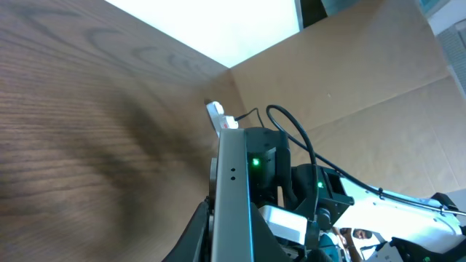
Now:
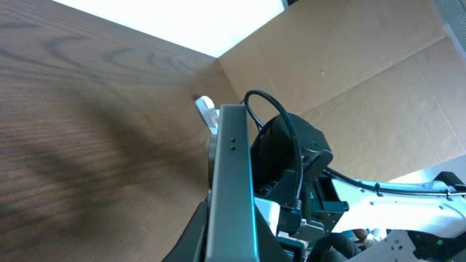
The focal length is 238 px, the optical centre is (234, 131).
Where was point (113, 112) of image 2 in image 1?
[135, 103]
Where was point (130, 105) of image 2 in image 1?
[150, 99]
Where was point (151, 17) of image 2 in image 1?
[177, 22]
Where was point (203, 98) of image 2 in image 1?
[214, 103]
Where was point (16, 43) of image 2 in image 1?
[62, 28]
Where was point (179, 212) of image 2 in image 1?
[183, 206]
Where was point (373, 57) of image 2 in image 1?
[379, 86]
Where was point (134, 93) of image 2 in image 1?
[154, 89]
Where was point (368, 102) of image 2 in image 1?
[369, 128]
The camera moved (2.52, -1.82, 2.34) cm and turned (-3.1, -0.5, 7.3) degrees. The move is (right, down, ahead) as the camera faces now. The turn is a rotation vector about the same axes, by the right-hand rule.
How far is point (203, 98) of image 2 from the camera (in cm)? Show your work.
In image 1: (214, 103)
Lens distortion: small
Corrected for the turn = (214, 103) rotated by (3.1, 0.5, -7.3) degrees = (212, 93)
Disparity in x = 212 - 203 = 9 px, too small to triangulate
Depth by eye ~ 69.3 cm
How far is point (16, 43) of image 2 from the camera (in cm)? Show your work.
In image 1: (62, 28)
Lens distortion: small
Corrected for the turn = (62, 28) rotated by (3.1, 0.5, -7.3) degrees = (49, 36)
Disparity in x = 49 - 16 = 33 px
Pixels from centre = 49 - 234 = -185 px
Depth = (focal length * move right - pixels from centre * move ahead) / disparity = (238 * 2.52 - (-185) * 2.34) / 33 = (599.76 - (-432.9)) / 33 = 1032.66 / 33 = 31.3 cm
